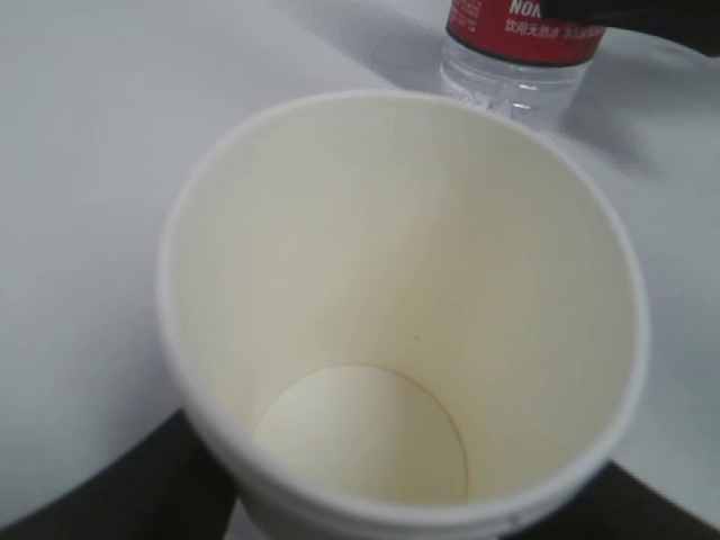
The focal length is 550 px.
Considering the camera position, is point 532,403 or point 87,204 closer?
point 532,403

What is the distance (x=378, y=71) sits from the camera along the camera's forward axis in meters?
0.30

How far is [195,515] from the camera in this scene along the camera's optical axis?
0.09 meters

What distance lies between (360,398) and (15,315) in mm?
102

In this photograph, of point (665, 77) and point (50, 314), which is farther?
point (665, 77)

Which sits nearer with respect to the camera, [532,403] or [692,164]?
[532,403]

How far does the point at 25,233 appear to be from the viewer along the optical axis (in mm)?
184

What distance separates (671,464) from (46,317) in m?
0.18

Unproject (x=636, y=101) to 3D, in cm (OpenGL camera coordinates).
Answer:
(15.5, 8.4, -31.4)

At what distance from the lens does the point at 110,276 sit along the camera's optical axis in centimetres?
17.7

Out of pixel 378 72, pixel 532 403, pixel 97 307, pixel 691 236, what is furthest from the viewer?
pixel 378 72

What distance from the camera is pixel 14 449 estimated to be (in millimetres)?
135

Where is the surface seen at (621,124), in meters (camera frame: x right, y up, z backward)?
(0.137, 0.067, -0.293)

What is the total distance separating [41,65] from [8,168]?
7.8 centimetres

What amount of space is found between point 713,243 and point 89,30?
1.023 feet

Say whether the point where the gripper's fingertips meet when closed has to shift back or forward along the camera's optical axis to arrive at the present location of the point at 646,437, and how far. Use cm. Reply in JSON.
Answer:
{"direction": "forward", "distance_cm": 3.9}

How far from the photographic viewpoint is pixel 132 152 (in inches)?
8.83

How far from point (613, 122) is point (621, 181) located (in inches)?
2.25

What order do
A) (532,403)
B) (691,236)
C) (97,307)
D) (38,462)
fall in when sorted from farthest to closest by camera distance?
(691,236) > (97,307) > (38,462) > (532,403)

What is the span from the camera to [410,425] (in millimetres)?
154

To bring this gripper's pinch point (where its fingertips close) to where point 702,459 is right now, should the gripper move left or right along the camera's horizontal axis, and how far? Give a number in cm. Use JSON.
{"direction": "right", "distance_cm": 9.3}

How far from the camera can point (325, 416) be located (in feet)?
0.50

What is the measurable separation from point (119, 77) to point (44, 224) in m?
0.10

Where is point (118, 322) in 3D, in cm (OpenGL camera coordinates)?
(-7.1, -2.1, -16.4)

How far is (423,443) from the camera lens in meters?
0.15

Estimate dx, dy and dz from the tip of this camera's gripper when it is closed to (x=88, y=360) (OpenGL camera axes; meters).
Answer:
(-0.077, 0.002, -0.033)

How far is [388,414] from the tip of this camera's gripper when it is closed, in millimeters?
39
